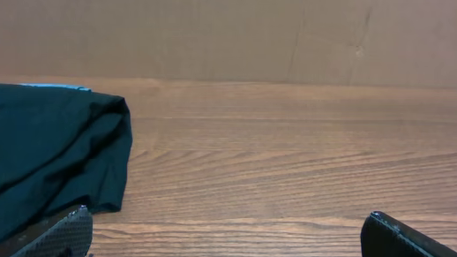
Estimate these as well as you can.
> How far to the side of the end effector does the black garment at (39, 140) lie in cm? Tell me briefly.
About 20.0cm left.
> How much more must the gripper move forward for its fingers to be level with the black garment at (39, 140) in cm? Tell me briefly.
18.9cm in the pointing direction.
